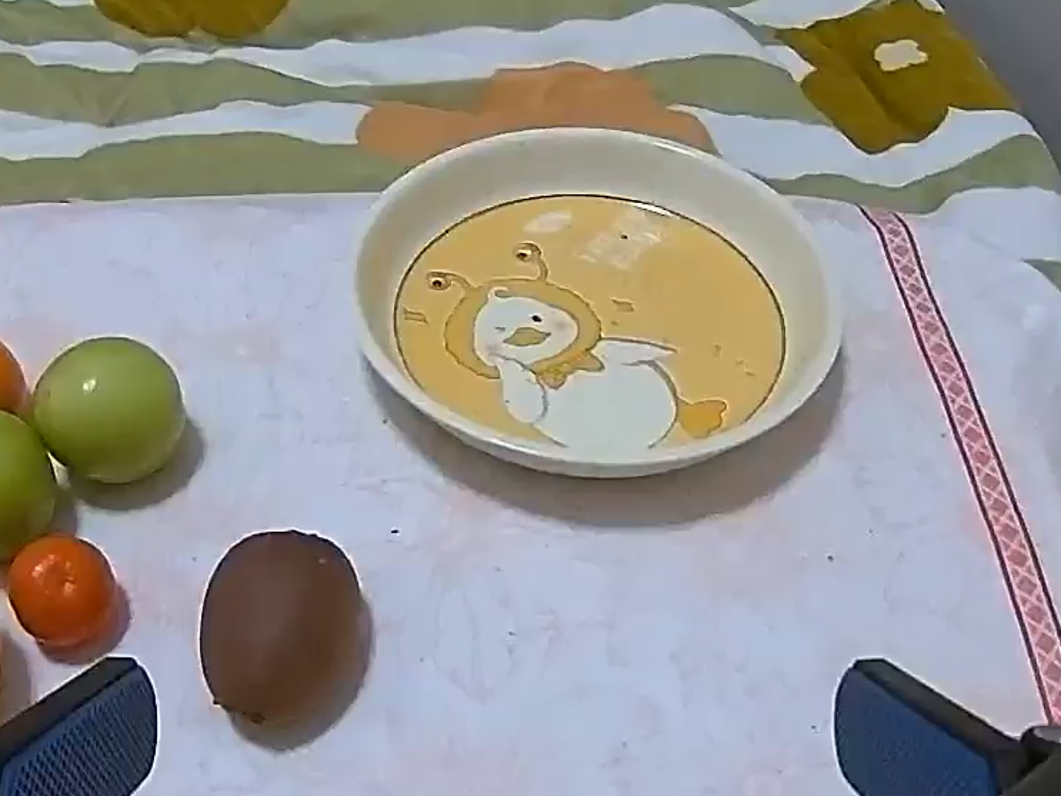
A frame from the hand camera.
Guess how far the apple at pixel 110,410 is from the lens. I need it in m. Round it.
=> 0.36 m
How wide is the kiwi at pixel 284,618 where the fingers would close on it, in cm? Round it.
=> 5 cm
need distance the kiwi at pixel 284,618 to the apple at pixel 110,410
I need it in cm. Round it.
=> 11 cm
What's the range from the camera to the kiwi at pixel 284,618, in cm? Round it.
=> 32 cm
